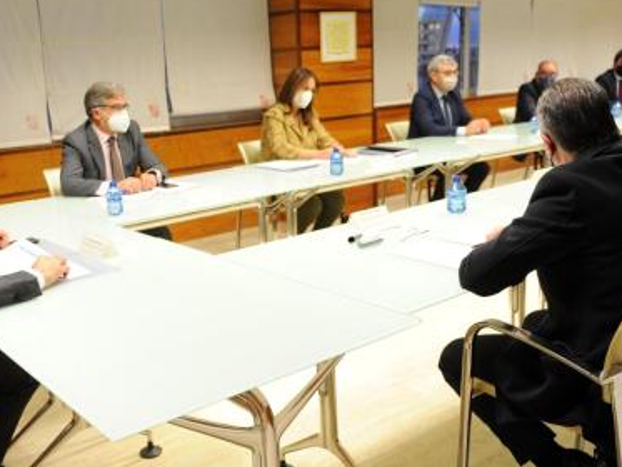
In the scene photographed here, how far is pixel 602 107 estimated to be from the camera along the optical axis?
1.75 meters

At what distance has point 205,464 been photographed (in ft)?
7.96

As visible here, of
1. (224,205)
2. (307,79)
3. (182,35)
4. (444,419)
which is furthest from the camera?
(182,35)

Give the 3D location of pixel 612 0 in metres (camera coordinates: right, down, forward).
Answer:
(3.84, -2.98, 9.43)

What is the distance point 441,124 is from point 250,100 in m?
1.64

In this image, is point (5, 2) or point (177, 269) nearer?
point (177, 269)

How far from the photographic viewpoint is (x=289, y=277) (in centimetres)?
207

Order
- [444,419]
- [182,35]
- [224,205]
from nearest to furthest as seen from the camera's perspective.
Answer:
[444,419] → [224,205] → [182,35]

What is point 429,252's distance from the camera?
230 centimetres

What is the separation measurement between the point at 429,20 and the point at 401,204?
2.06 m

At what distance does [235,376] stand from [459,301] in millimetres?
2761

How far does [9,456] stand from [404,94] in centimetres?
545

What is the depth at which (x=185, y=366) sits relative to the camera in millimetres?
1445

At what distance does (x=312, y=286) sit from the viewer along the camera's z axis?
6.40 ft

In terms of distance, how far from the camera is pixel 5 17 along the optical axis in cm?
459

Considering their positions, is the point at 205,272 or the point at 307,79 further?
the point at 307,79

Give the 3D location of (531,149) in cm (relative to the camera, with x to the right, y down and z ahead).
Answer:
(141, -54, 471)

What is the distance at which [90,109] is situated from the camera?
11.5ft

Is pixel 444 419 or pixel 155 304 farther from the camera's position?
pixel 444 419

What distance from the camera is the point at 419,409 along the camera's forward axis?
2.81 metres

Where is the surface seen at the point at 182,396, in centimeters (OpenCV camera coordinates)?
(-24, 30, 131)

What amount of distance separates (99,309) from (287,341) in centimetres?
55

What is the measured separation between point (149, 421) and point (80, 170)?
2512mm
